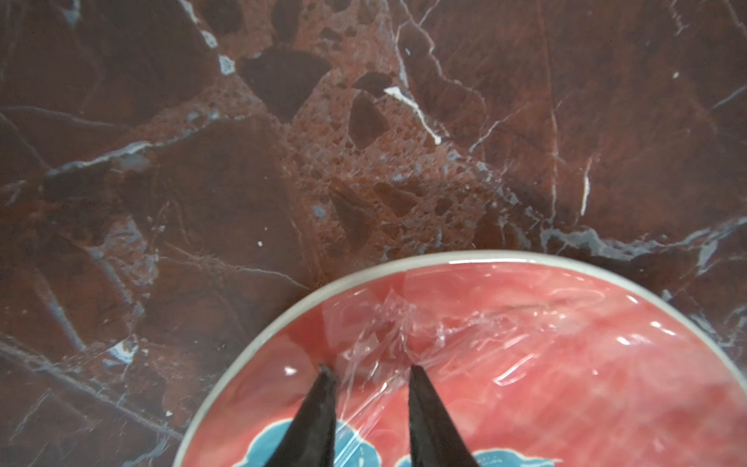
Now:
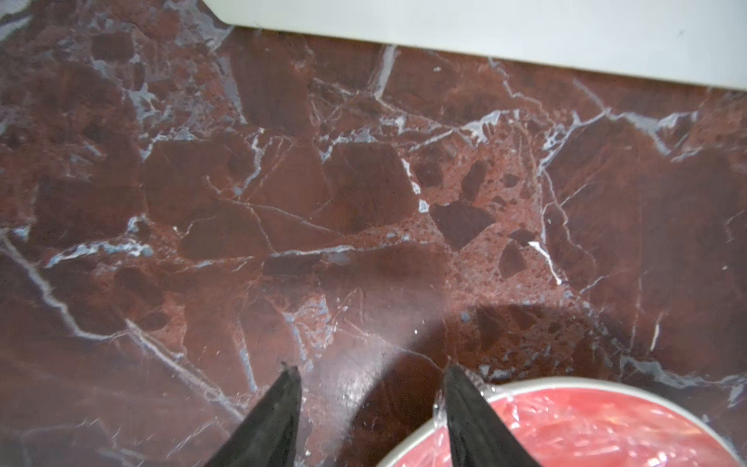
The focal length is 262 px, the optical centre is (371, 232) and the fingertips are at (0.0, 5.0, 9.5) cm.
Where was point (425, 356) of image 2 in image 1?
[279, 274]
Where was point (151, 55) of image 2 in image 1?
out of view
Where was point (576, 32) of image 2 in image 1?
out of view
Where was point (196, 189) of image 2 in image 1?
out of view
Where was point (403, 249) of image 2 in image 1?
[215, 132]
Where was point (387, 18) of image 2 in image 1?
out of view
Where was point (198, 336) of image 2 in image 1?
out of view
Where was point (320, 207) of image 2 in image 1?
[89, 94]
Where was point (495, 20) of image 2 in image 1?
out of view
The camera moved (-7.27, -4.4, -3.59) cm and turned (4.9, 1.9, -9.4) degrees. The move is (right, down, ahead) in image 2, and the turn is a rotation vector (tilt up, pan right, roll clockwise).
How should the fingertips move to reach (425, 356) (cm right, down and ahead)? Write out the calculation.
Same point in image 1: (279, 274)
Lens distortion: small
Corrected for the turn = (279, 274) rotated by (-4.9, -1.9, 9.4) degrees = (260, 281)
Shift in x = 260 - 425 = -165 px
Pixels from centre = 260 - 371 = -111 px
Depth = (focal length · move right - pixels from centre · move ahead) / shift = (262 · (-7.27) - (-111) · (-3.59)) / (-165) = (-1904.74 - 398.49) / (-165) = -2303.23 / (-165) = 14.0 cm
Right of the camera ≈ 2.8 cm
Down from the camera ≈ 6.2 cm
Offset = (right, down, depth) - fingertips = (2.8, 6.2, 14.0) - (0.0, 5.0, 9.5) = (2.8, 1.2, 4.5) cm
Would the fingertips close on that exact spot? no
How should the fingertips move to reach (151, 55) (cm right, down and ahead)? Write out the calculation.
Same point in image 1: out of view, so can't triangulate
Estimated depth ≈ 12.6 cm
Right of the camera ≈ -10.6 cm
Down from the camera ≈ -8.0 cm
Offset = (right, down, depth) - fingertips = (-10.6, -8.0, 12.6) - (0.0, 5.0, 9.5) = (-10.6, -13.0, 3.1) cm
Would the fingertips close on that exact spot? no
